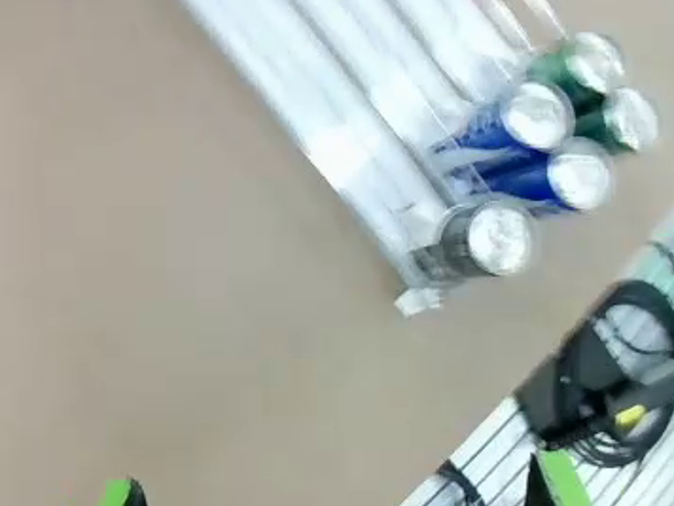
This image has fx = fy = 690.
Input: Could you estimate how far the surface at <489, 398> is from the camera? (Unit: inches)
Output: Around 23.6 inches
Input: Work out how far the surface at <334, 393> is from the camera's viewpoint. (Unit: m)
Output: Around 0.557 metres
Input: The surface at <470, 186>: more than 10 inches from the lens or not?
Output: Yes
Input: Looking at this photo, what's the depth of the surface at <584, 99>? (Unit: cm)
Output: Around 49.3 centimetres
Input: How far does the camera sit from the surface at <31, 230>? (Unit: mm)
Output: Around 491 millimetres
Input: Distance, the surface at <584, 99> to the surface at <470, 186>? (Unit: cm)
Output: Around 12.6 centimetres
